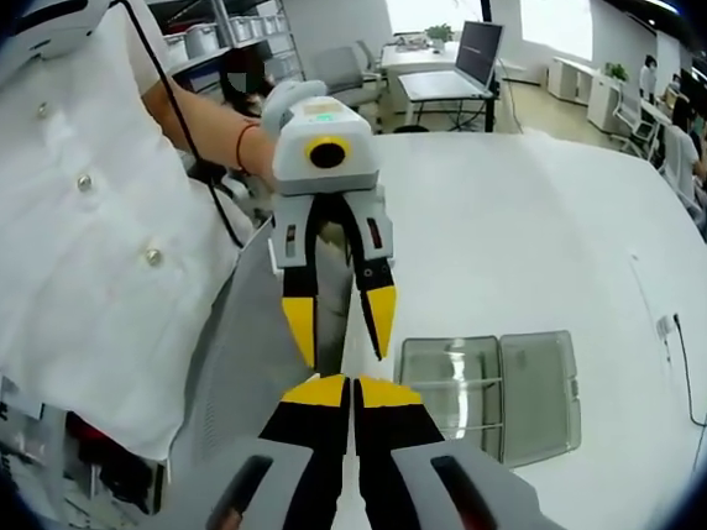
* **the spot at pixel (x=209, y=293) depth from viewpoint (cm):** 21.9
* **the spot at pixel (x=210, y=394) camera distance (cm):** 21.7
* **farther from camera (the spot at pixel (x=184, y=374) vs the spot at pixel (x=145, y=299)):** spot at pixel (x=184, y=374)
* **the spot at pixel (x=143, y=295) camera depth (cm):** 14.8
* **the spot at pixel (x=418, y=367) distance from viewpoint (cm):** 31.3
* **the spot at pixel (x=563, y=373) camera distance (cm):** 23.1
* **true distance the spot at pixel (x=184, y=374) to the spot at pixel (x=418, y=367) (cm):** 27.0
